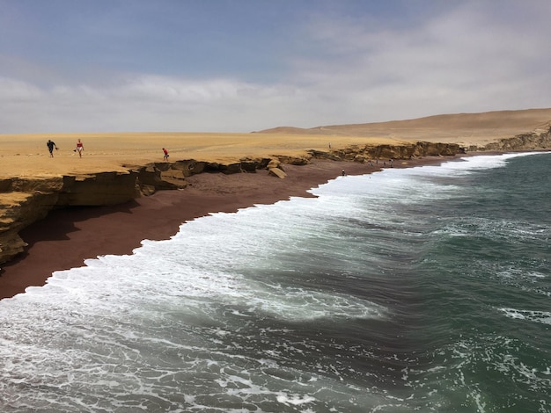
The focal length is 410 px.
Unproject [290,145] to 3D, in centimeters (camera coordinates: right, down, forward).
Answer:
(230, -914, 6134)

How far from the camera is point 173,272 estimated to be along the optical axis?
41.7 ft

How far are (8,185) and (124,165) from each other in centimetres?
831

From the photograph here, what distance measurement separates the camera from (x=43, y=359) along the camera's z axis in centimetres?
786

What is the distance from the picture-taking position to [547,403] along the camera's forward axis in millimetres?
7207

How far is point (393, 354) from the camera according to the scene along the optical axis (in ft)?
29.1

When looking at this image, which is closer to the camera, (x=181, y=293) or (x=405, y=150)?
(x=181, y=293)

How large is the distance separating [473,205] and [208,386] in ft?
83.4

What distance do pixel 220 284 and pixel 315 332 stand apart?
358 centimetres

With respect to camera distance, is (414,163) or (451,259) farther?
(414,163)

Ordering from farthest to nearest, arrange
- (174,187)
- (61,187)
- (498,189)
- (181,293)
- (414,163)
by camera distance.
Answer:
(414,163) > (498,189) > (174,187) > (61,187) > (181,293)

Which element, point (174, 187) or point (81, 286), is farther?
point (174, 187)

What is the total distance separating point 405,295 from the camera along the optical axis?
39.7ft

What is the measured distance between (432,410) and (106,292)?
8.31 m

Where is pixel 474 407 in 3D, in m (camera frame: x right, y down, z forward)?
(3.46, 3.49, 7.11)

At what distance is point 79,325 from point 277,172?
26.2 metres

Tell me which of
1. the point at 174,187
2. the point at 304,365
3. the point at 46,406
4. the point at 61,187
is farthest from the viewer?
the point at 174,187

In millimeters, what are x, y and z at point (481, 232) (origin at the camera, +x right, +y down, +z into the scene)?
(9757, 1233, 19484)

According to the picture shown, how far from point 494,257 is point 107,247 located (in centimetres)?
1431

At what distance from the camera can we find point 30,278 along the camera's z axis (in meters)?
11.5

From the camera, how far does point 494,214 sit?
24.5 m

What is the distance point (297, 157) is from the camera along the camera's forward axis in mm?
42531

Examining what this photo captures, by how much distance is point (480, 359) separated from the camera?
8.54 m
